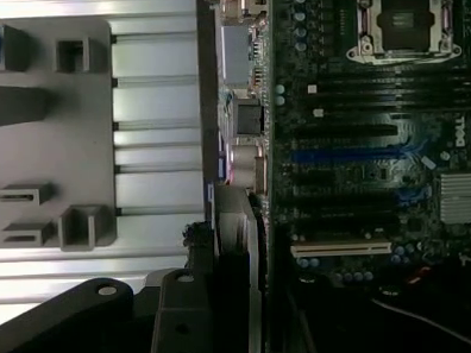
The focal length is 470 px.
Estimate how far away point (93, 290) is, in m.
0.10
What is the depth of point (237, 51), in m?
0.26
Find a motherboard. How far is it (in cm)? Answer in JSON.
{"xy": [407, 55], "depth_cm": 40.7}
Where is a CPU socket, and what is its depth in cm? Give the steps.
Pixel: (404, 13)
Endpoints: (358, 21), (452, 19)
Span in pixels = √((452 − 358)² + (21 − 19)²) = 94 px
Physical span ≈ 8.2 cm
Distance from the camera = focal length × physical span / span in pixels = 470 × 8.2 / 94 = 41.0 cm
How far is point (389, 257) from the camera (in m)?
0.41
